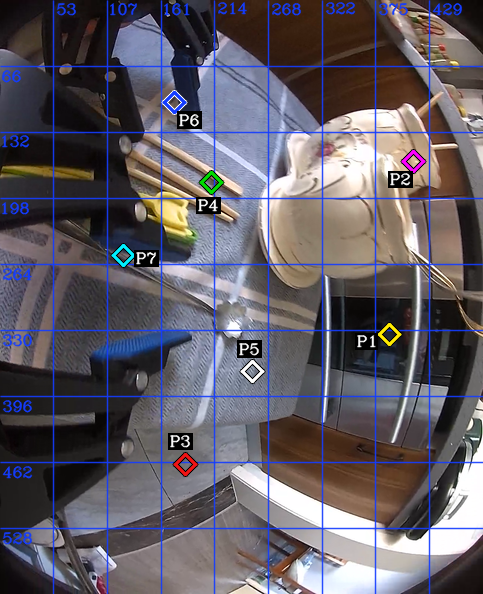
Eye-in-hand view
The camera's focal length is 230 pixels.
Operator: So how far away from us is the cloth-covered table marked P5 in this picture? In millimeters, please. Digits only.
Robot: 186
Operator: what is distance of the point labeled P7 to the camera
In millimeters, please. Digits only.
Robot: 120
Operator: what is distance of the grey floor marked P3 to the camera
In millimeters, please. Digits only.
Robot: 684
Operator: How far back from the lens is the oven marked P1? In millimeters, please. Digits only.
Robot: 420
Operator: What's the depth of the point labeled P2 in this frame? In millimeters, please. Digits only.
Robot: 119
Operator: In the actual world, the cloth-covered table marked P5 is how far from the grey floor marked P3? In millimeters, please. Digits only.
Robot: 803
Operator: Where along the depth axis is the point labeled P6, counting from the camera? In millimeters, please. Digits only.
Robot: 131
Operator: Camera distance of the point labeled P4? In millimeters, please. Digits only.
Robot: 159
